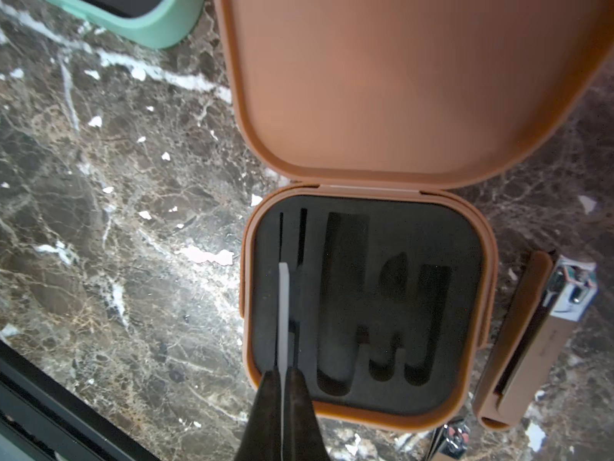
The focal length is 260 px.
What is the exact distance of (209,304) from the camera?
0.146 meters

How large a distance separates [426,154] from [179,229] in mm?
127

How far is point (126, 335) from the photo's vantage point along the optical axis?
0.152 m

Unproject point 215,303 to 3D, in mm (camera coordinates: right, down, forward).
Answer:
(-54, 40, 146)

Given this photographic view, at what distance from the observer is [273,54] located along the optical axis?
0.317 ft

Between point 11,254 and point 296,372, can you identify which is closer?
point 296,372

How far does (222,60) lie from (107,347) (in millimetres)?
177

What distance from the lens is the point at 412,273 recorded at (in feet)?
0.401

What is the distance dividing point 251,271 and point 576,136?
15.3 centimetres

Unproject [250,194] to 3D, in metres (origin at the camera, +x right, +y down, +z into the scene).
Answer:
(-0.031, -0.017, 0.136)

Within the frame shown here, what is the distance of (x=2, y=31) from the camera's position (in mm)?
130

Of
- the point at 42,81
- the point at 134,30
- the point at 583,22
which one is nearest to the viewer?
the point at 583,22

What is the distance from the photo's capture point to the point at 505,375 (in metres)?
0.134

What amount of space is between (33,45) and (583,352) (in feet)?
1.061

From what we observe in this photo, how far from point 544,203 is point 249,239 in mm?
136

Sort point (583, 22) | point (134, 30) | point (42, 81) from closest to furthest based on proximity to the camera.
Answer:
point (583, 22)
point (134, 30)
point (42, 81)

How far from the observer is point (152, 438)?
6.37 inches

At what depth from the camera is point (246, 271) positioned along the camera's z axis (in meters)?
0.123

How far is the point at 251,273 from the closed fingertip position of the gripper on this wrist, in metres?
0.048

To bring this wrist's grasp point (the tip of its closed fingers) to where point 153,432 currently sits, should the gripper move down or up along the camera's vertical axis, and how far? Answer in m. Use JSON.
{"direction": "down", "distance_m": 0.075}

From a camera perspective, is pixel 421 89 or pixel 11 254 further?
pixel 11 254

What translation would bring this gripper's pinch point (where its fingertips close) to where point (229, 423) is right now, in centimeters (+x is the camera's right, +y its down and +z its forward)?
(-4.0, 6.2, 6.3)

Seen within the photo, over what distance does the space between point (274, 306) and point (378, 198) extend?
0.069m

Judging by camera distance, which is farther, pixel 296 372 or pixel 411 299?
pixel 411 299

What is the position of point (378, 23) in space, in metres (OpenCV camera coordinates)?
(0.023, -0.063, 0.089)

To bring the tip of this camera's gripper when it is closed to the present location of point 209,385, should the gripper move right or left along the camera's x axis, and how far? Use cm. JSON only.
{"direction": "left", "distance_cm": 5.1}

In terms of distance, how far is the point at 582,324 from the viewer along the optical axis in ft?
0.448
